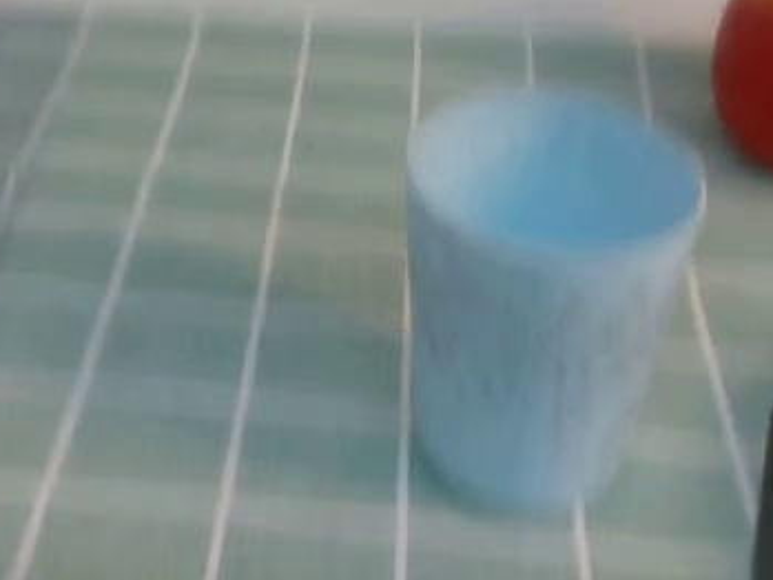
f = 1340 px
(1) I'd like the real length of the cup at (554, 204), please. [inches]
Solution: 4.6
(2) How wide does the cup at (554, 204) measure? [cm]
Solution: 6.7
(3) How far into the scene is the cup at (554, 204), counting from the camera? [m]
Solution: 0.393
